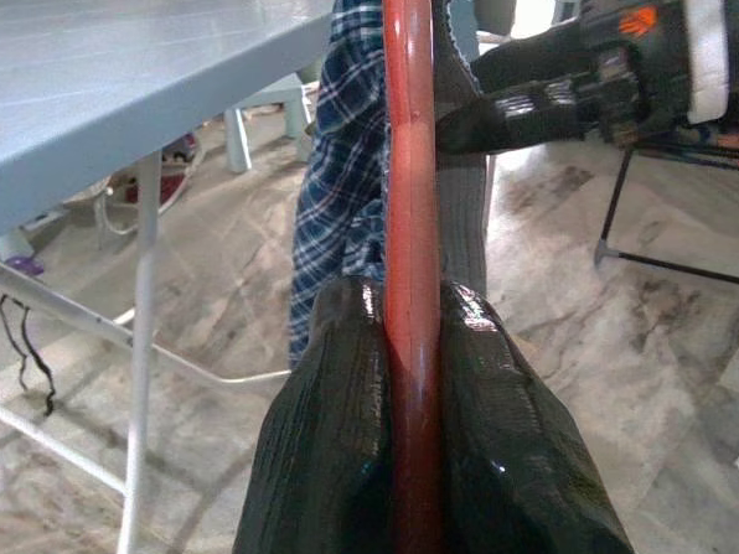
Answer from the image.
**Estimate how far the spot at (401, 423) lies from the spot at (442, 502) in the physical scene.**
1.1 cm

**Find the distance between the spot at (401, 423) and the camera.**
6.8 cm

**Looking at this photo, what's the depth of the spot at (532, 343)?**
113.3 cm

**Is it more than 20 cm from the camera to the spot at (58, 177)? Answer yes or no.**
Yes

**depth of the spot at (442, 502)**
6.5 cm

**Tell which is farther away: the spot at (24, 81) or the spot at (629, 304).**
The spot at (629, 304)

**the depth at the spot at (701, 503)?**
85.6 cm

